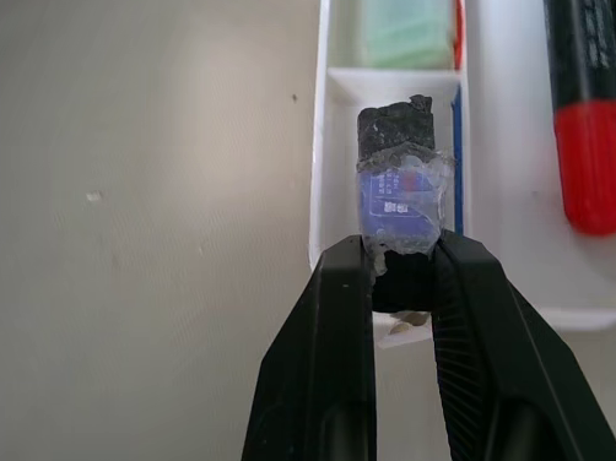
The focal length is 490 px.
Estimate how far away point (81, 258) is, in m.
0.144
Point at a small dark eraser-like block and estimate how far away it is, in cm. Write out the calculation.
Position in the image: (398, 124)
Opposite edges: (358, 133), (432, 121)
Span in the image = √((432 − 358)² + (133 − 121)²) = 75 px
Real span ≈ 1.5 cm
Distance = focal length × real span / span in the image = 490 × 1.5 / 75 = 9.8 cm
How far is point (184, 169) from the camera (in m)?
0.149
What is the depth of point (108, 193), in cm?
14.9
